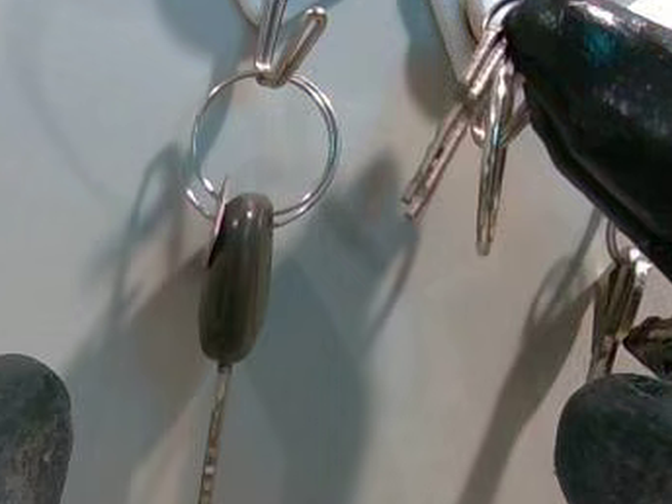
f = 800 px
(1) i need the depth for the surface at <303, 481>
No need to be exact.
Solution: 20 centimeters
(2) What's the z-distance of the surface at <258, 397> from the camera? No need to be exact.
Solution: 19 centimeters
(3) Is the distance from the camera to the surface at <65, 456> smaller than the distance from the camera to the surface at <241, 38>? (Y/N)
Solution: Y
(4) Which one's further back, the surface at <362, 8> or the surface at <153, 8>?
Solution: The surface at <362, 8>
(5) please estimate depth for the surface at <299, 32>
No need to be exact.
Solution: 16 centimeters
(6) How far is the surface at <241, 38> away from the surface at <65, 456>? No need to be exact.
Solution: 10 centimeters
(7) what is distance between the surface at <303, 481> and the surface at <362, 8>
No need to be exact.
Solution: 11 centimeters
